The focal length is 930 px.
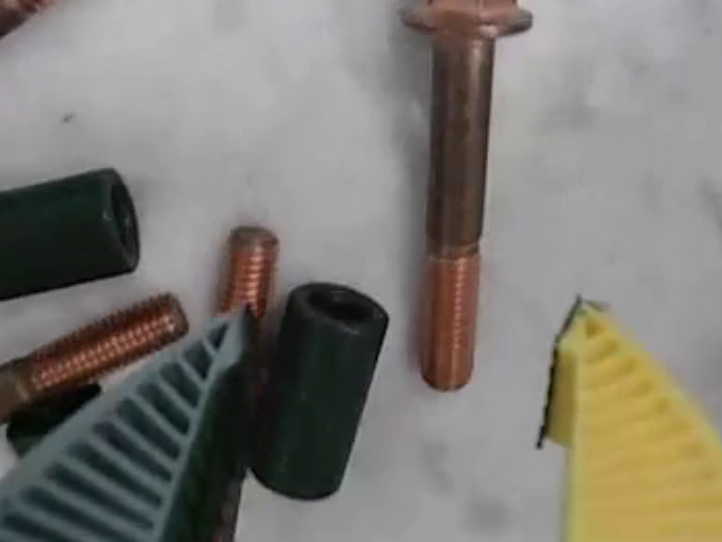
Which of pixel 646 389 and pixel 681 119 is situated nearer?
pixel 646 389

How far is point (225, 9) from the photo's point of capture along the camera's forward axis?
0.527 ft

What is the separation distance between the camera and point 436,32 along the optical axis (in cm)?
15.6

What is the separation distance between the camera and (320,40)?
6.43 inches

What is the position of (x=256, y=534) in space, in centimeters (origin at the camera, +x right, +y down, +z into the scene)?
(-2.1, 5.3, 19.5)

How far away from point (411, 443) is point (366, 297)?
3.4cm

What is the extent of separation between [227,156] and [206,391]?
6.5 cm

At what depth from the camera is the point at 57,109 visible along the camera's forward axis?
16.6 cm

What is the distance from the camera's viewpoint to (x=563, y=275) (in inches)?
7.06

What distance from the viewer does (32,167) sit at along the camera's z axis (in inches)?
6.65

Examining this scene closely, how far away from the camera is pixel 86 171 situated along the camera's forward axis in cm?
17.0

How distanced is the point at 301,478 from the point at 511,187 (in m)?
0.066

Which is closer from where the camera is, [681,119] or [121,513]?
[121,513]

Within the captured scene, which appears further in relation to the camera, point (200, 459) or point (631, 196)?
point (631, 196)

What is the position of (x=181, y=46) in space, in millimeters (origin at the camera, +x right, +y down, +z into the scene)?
(-32, -40, 163)

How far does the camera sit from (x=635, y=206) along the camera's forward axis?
0.575ft

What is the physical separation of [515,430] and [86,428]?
4.15 inches

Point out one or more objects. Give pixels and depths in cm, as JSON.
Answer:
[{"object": "free bolt", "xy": [457, 175], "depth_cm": 16.3}, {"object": "loose sleeve", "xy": [318, 391], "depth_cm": 17.0}]
